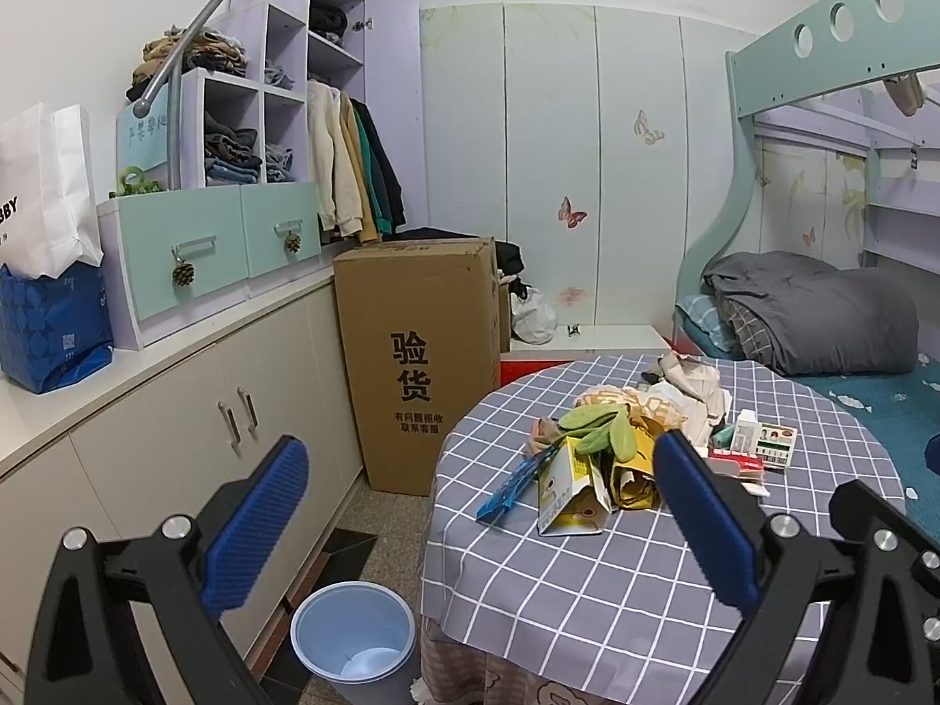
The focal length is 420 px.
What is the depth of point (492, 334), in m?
1.231
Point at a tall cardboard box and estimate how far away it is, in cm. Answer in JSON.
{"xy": [420, 304], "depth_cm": 116.2}
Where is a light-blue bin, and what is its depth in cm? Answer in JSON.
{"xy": [351, 633], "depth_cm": 71.9}
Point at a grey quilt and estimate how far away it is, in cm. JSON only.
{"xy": [829, 319], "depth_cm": 103.1}
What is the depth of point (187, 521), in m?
0.064
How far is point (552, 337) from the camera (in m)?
1.701
